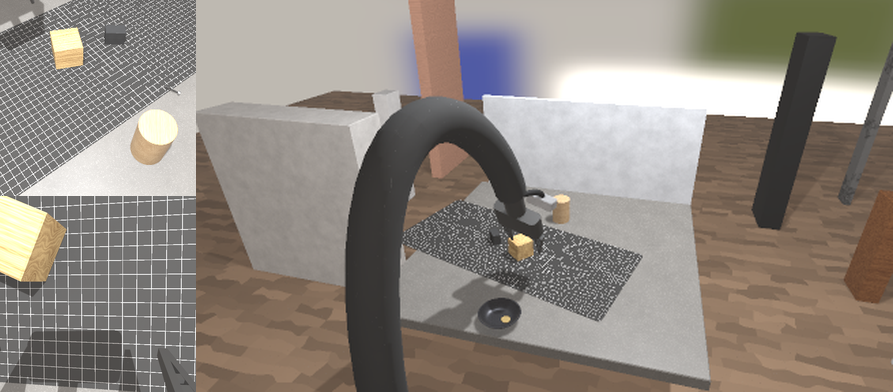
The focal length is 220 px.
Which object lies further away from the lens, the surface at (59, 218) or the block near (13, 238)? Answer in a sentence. The farther one is the surface at (59, 218).
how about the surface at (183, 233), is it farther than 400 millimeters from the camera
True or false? False.
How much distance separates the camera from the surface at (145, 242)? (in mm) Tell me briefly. Estimated at 182 millimeters.
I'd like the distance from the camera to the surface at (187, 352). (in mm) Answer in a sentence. I'd estimate 182 millimeters.
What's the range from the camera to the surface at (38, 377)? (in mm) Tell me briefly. Roughly 201 millimeters from the viewpoint.
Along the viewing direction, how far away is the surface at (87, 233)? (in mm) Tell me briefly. Roughly 188 millimeters.
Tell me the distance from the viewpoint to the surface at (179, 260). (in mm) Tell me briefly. Depth: 179 millimeters.
